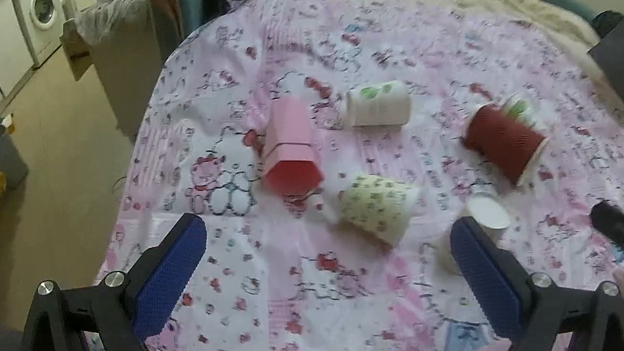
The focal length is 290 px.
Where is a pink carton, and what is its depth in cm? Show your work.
Position in the image: (290, 154)
Edge pixels: (263, 151), (314, 142)
Apparent span = √((314 − 263)² + (151 − 142)²) = 52 px
True span ≈ 5.9 cm
Depth = focal length × true span / apparent span = 290 × 5.9 / 52 = 32.9 cm
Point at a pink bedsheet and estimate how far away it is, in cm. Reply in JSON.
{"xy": [292, 307], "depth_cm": 22.8}
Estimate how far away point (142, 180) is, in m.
0.326
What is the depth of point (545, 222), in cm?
31.4
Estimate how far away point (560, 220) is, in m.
0.313
